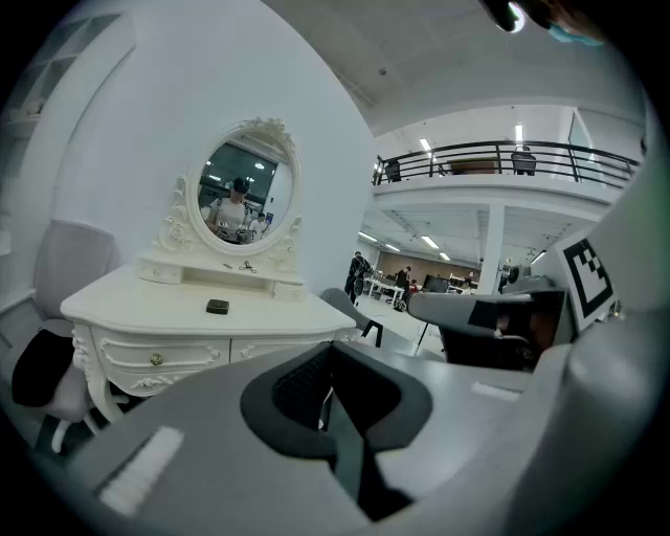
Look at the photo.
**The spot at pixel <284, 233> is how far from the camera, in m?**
about 0.804m

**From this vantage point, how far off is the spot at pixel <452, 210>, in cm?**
about 279.5cm

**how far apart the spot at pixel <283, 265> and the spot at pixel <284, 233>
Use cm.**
about 17.1cm

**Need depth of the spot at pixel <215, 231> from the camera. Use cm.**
about 63.0cm

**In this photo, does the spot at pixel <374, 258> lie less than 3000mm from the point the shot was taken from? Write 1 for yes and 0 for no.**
0

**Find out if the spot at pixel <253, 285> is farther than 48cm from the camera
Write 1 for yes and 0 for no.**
1

